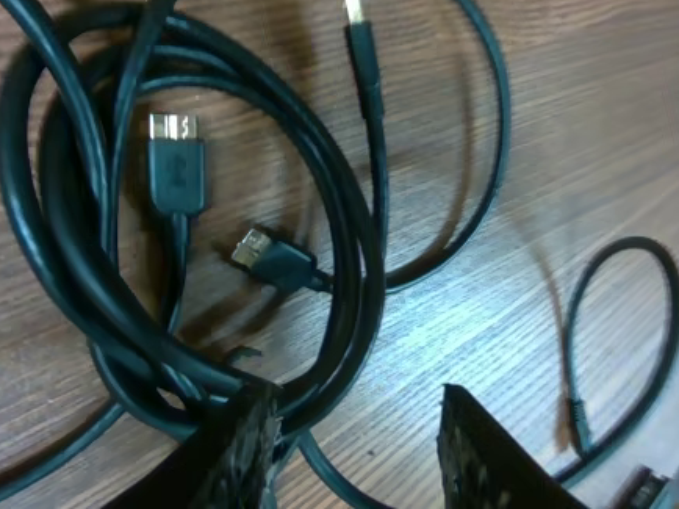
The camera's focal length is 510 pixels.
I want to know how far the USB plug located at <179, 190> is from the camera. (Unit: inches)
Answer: ~5.4 inches
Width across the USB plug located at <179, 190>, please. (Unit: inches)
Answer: ~0.6 inches
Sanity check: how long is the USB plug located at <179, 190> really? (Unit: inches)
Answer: ~1.1 inches
